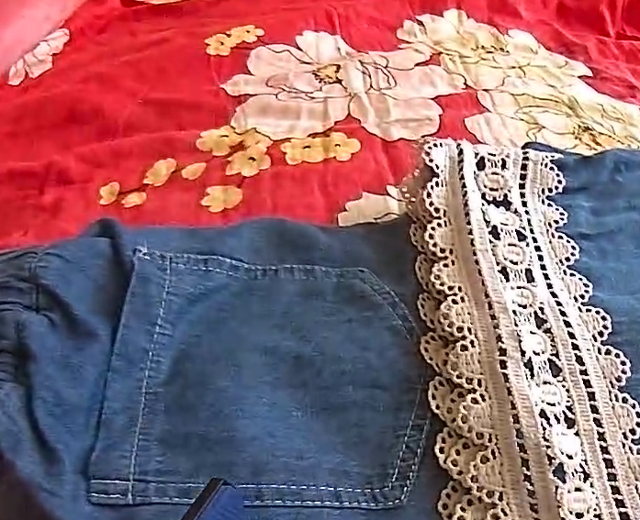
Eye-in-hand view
Prompt: What's the front-to-back distance from the surface at 16,478 to the surface at 188,319, relative to the camera? Tell me briefly.
Response: From the viewpoint, the surface at 188,319 is farther than the surface at 16,478 by approximately 6.1cm.

Prompt: how far away is the surface at 416,215 from the camera in this shot
Tell me briefly.
Response: The surface at 416,215 lies at roughly 23.8cm from the camera.

Prompt: Depth estimate for the surface at 126,473, please. Tell me briefly.
Response: The surface at 126,473 has a depth from the camera of 15.4cm.

Prompt: How far away from the viewer does the surface at 488,227 sit? Tell me briefly.
Response: The camera is separated from the surface at 488,227 by 21.5cm.

